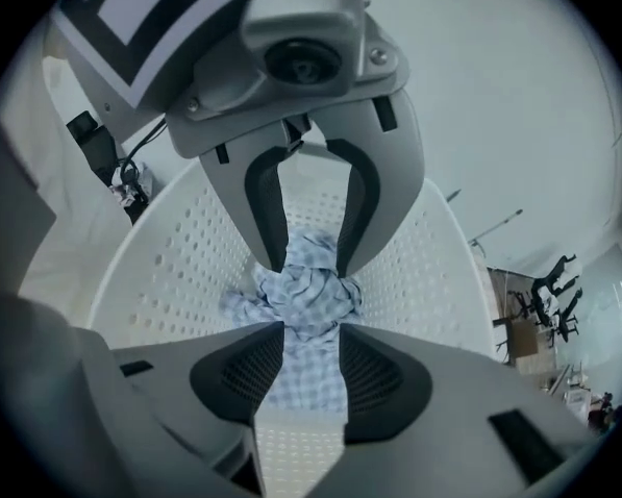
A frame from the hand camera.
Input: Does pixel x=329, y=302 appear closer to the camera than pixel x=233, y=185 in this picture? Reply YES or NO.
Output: NO.
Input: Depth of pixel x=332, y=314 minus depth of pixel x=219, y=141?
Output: Roughly 14 centimeters.
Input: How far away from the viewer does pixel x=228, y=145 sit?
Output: Roughly 8 centimeters.
